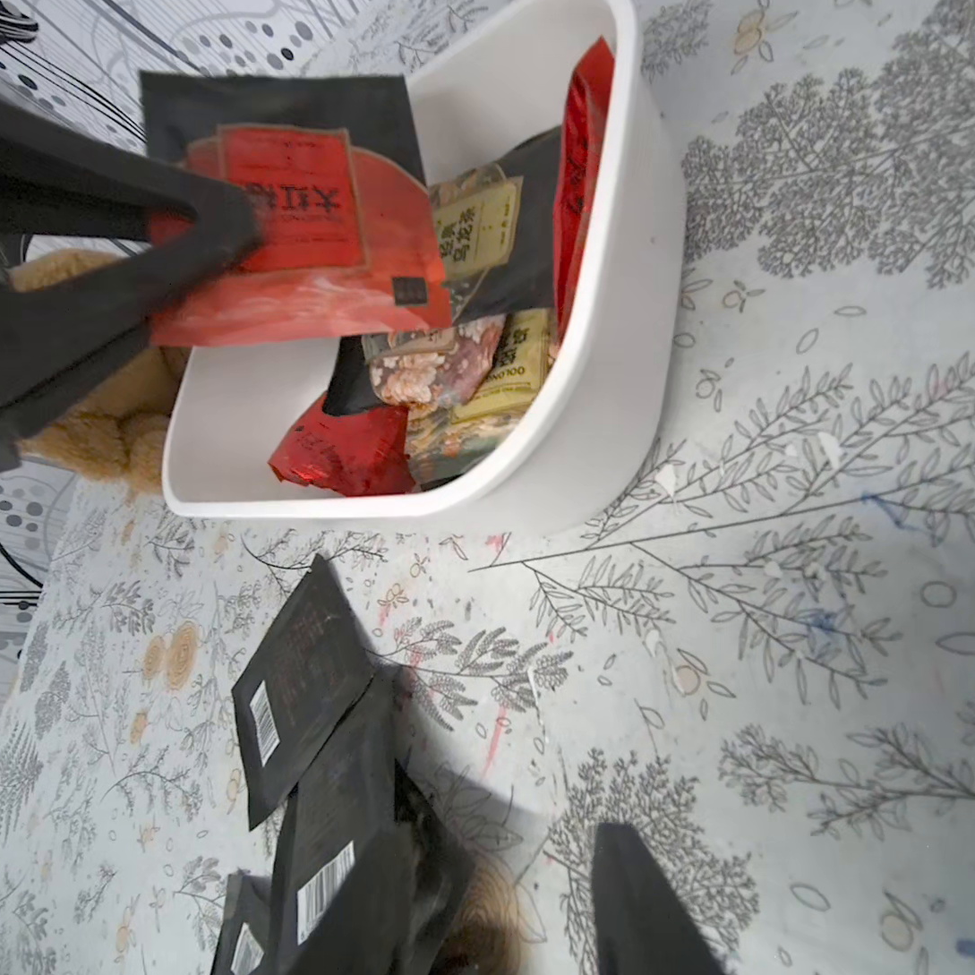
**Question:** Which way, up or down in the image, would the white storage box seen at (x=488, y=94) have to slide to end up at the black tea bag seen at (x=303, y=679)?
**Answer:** Down.

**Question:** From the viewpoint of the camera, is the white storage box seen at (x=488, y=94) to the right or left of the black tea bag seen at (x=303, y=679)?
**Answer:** Right.

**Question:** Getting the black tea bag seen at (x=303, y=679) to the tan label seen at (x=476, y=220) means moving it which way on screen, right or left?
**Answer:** Right.

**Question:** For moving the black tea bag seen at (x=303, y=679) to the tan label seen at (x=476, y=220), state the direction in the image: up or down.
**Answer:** Up.

